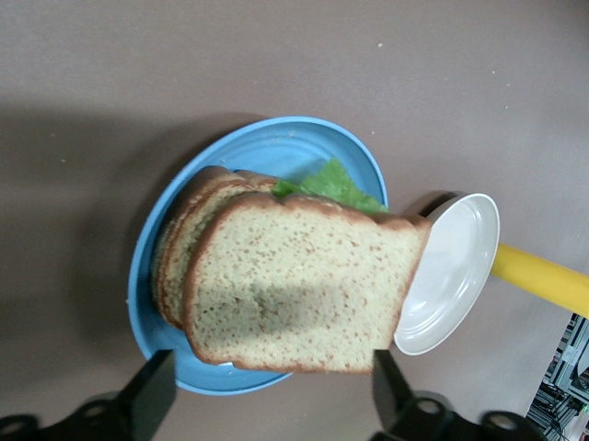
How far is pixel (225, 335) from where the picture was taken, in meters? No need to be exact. 0.19 m.
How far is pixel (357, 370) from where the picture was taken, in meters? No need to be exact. 0.23 m.
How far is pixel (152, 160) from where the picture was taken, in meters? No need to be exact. 0.19 m.
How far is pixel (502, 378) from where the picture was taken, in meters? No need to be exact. 0.84 m.
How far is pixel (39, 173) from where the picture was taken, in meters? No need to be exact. 0.17 m.
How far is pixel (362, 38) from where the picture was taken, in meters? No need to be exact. 0.25 m.
